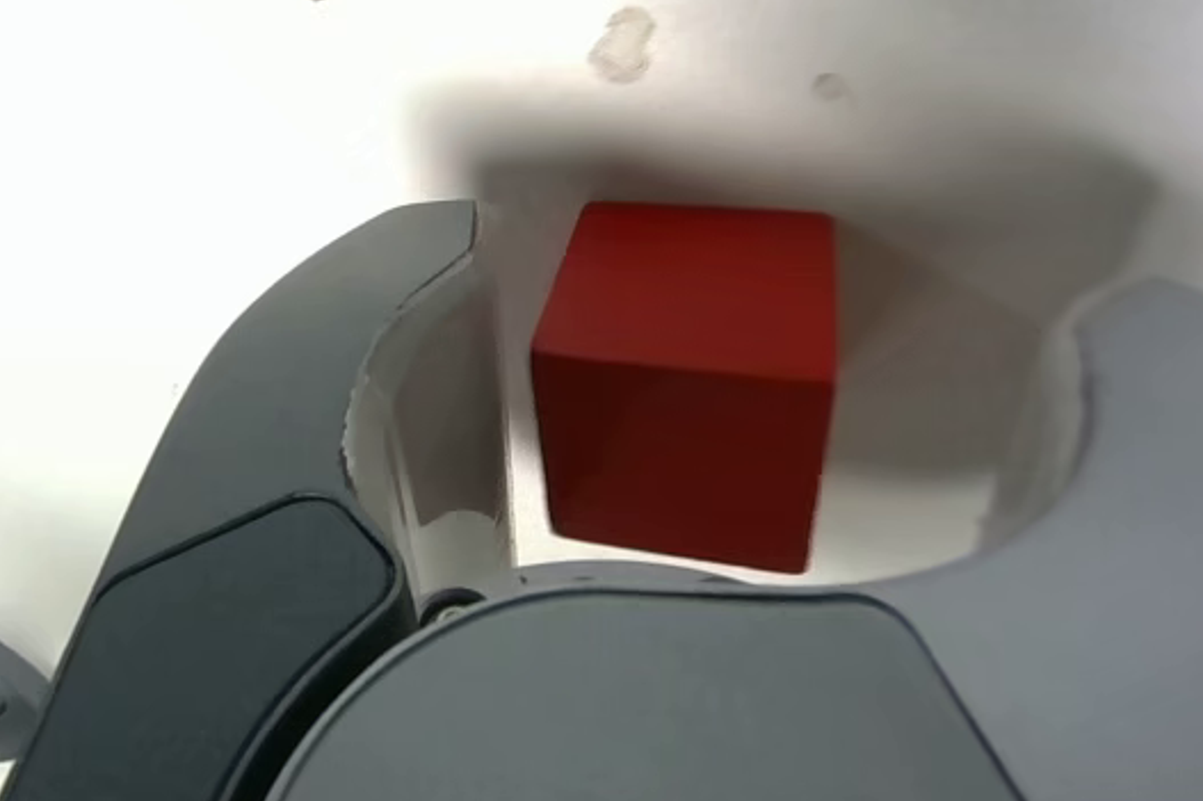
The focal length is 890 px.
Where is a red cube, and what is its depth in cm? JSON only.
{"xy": [688, 373], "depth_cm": 11.1}
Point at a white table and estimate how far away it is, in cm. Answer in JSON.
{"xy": [106, 87], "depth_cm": 16.7}
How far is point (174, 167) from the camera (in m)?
0.174
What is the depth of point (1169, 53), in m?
0.113
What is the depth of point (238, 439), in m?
0.081
